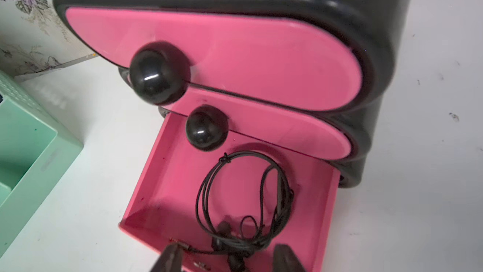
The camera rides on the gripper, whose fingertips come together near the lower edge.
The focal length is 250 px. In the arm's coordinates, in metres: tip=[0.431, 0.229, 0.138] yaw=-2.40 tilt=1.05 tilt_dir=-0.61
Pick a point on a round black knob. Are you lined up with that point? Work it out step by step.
Round black knob: pixel (206, 122)
Spot straight below the gripper: (280, 269)
Error right in the picture ≈ -0.024 m
Error up in the picture ≈ 0.078 m
Picture right, in the arm's axes = (cos(yaw), sin(yaw)) = (cos(-2.40), sin(-2.40)) = (-0.737, -0.675)
Picture up, in the arm's axes = (-sin(yaw), cos(yaw)) = (0.675, -0.737)
Move = error right · picture right + error up · picture up = -0.024 · (-0.737, -0.675) + 0.078 · (0.675, -0.737) = (0.070, -0.041) m
Target = tip + move = (0.431, 0.229) + (0.070, -0.041) = (0.501, 0.188) m
Distance to move = √(0.070² + (-0.041)²) = 0.081 m
Lined up (within 0.02 m)? 0.081 ≥ 0.02, so no
